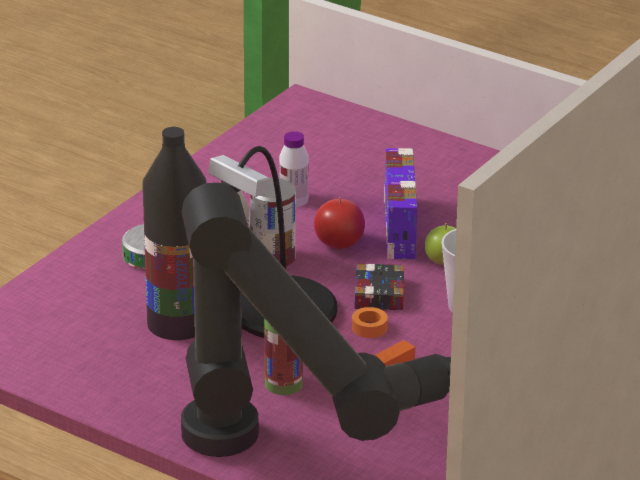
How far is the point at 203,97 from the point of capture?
5.772 meters

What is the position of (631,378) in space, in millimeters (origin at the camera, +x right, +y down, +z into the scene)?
(418, 186, 3419)

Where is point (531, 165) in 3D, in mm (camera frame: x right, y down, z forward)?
(244, -86, 2938)

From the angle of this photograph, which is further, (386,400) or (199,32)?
(199,32)

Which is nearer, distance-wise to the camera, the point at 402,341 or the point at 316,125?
the point at 402,341

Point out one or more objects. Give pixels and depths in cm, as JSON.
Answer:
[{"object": "box", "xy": [379, 286], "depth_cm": 365.2}]

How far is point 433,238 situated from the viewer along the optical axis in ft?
12.218

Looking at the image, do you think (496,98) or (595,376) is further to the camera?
(496,98)

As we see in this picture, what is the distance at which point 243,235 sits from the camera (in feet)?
10.425

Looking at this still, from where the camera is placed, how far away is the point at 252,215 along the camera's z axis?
3705 mm

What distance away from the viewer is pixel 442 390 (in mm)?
3292

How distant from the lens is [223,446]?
10.933ft

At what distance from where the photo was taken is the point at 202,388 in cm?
329.0

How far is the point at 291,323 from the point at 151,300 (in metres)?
0.413

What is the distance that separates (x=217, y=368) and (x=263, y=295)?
0.454ft

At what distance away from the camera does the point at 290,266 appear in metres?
3.745

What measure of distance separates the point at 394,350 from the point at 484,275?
597 millimetres

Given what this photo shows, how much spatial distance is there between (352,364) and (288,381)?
25.6cm
